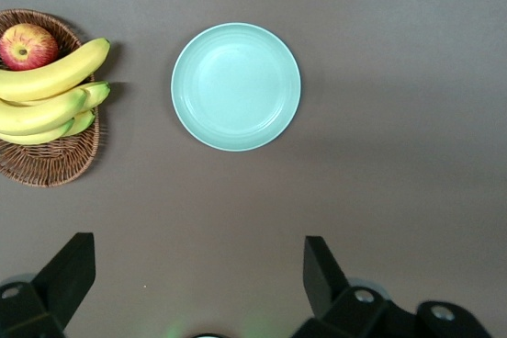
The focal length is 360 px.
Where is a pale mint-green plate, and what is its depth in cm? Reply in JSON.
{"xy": [236, 80], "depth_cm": 56.6}
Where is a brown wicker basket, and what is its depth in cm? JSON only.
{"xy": [52, 163], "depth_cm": 59.5}
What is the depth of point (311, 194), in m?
0.610
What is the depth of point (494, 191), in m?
0.601
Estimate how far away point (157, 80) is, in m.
0.573
